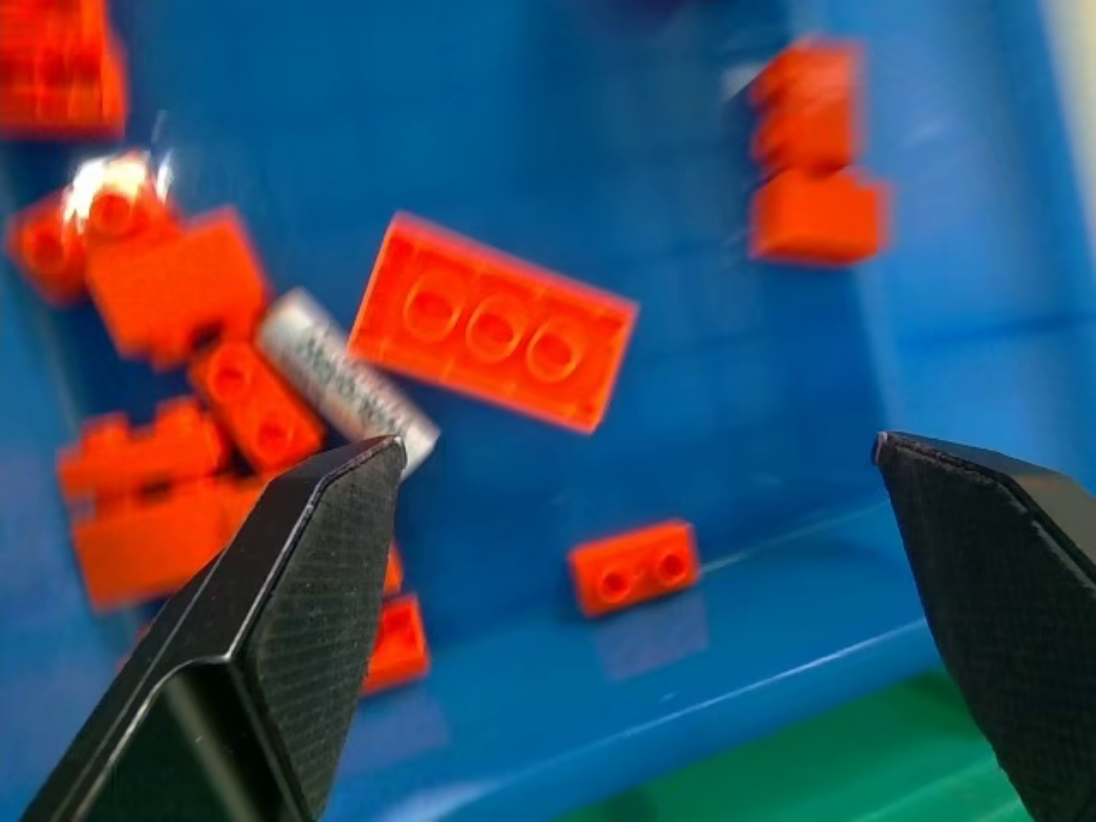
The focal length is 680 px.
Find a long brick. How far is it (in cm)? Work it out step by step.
Pixel: (495, 319)
Edge pixels: (369, 283), (620, 367)
Apparent span = √((620 - 369)² + (367 - 283)²) = 265 px
Physical span ≈ 6.2 cm
Depth = focal length · physical span / apparent span = 680 · 6.2 / 265 = 15.9 cm
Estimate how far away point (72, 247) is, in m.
0.136
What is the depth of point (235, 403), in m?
0.142
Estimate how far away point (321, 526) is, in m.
0.073
